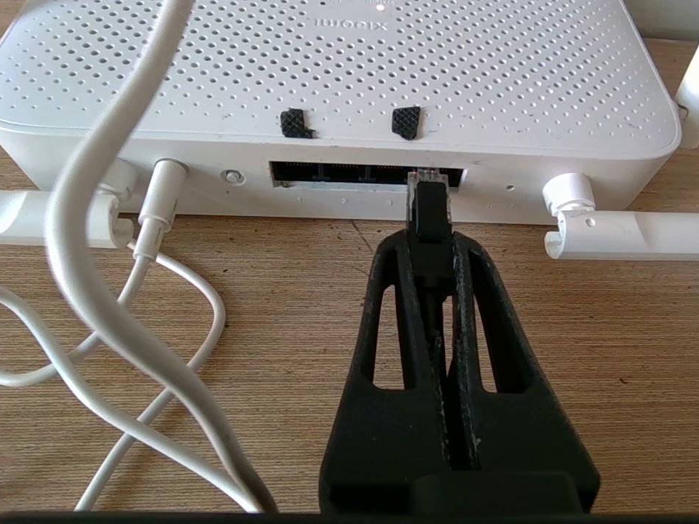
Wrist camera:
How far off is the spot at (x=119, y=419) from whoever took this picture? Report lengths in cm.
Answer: Roughly 10.5cm
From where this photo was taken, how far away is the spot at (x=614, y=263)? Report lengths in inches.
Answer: Roughly 5.8in
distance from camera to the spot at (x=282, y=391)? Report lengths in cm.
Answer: Roughly 12.6cm
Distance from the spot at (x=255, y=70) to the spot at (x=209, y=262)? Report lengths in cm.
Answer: Roughly 5.7cm
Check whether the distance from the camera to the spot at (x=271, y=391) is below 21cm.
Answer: Yes
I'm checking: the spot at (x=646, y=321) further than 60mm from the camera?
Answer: Yes
